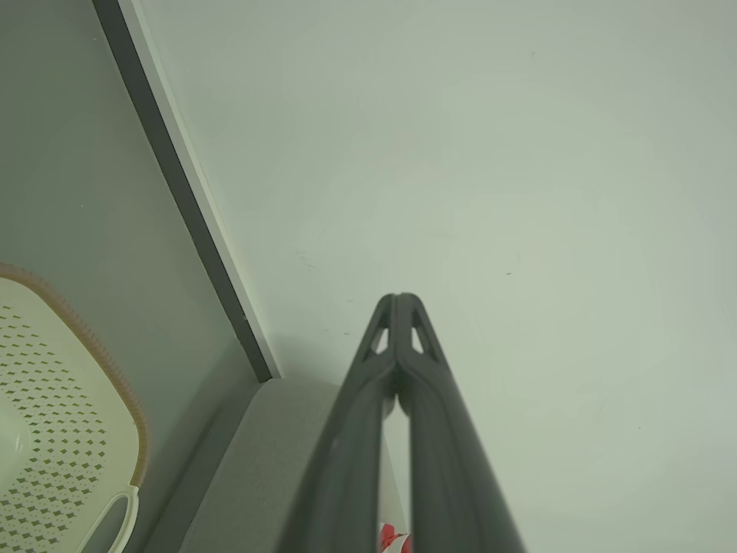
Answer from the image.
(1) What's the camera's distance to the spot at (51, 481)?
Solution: 17.2 inches
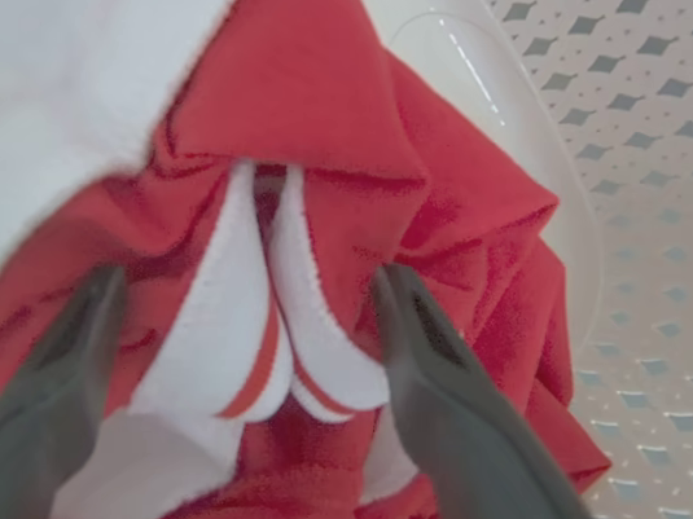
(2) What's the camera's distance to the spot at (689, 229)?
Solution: 7.3 inches
